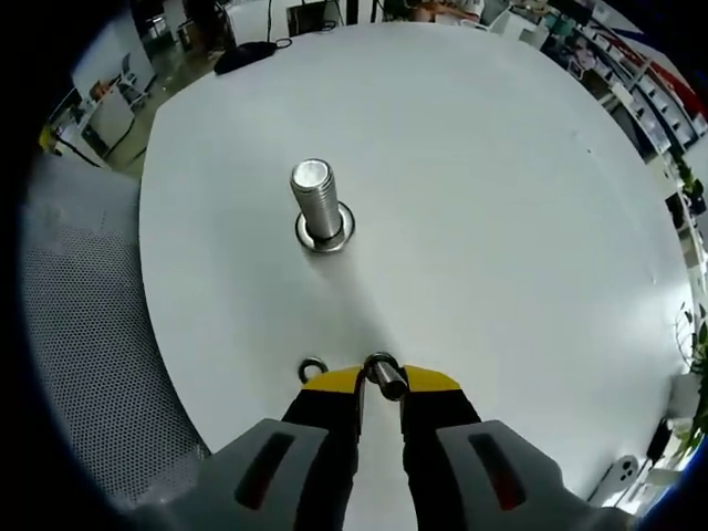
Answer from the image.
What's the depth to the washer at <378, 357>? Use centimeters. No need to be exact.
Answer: 13
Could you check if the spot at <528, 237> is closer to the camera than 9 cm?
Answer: Nope.
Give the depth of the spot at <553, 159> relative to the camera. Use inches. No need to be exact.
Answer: 8
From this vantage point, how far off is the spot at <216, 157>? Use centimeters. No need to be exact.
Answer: 17
